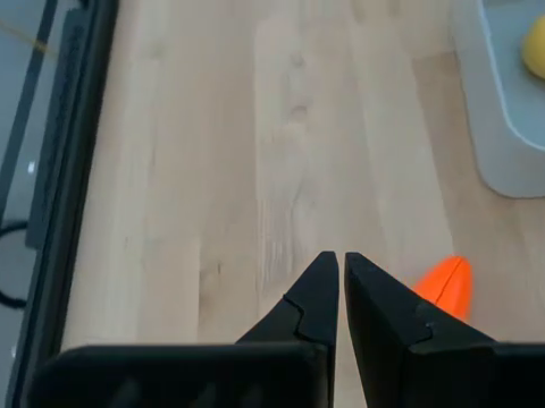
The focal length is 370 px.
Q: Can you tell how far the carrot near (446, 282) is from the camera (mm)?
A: 210
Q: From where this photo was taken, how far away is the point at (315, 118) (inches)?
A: 12.2
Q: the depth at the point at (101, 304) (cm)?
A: 29.9
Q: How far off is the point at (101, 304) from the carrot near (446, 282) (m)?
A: 0.255
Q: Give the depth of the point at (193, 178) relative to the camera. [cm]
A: 32.0
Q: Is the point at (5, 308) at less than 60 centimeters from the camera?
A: Nope.
